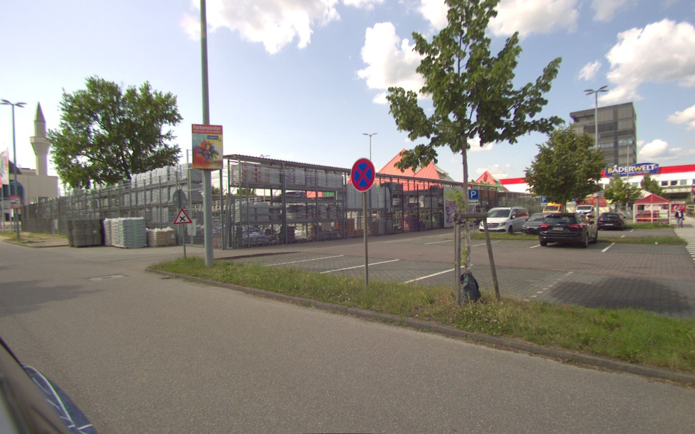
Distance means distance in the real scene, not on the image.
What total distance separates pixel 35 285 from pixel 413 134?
31.6 ft

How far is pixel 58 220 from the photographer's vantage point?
4081 centimetres

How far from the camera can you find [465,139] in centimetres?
532

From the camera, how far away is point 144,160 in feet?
174

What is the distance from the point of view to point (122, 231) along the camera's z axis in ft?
64.5

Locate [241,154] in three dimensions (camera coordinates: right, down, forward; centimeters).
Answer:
(-521, -305, 1865)

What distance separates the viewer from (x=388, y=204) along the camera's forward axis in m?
28.7

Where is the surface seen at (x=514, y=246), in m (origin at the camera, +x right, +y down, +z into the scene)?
(7.99, 1.36, 16.74)

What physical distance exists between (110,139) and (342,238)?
4855 cm

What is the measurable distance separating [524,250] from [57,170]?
5827cm

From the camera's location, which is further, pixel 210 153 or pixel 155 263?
pixel 155 263

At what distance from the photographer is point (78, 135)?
2165 inches

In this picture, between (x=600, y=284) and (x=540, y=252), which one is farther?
(x=540, y=252)

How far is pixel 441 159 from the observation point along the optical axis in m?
5.94

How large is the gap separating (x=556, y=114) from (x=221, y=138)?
8.31 meters

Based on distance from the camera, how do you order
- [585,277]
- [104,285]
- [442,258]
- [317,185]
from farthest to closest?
1. [317,185]
2. [442,258]
3. [104,285]
4. [585,277]

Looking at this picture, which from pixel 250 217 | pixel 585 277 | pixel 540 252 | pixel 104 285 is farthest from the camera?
pixel 250 217

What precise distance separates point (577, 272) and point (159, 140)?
5893cm

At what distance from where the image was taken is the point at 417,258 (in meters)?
12.8

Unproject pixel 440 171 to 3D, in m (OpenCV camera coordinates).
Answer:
(16.73, -7.39, 61.58)

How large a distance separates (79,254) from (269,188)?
9.71 meters

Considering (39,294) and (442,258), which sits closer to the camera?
(39,294)

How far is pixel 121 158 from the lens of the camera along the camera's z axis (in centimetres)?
5533
